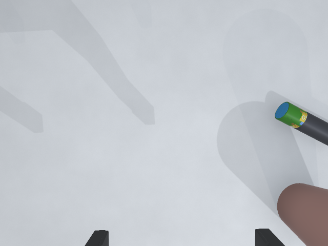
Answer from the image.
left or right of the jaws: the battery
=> Right
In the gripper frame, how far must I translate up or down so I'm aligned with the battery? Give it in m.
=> Up by 0.069 meters
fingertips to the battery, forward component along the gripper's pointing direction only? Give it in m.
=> 0.087 meters
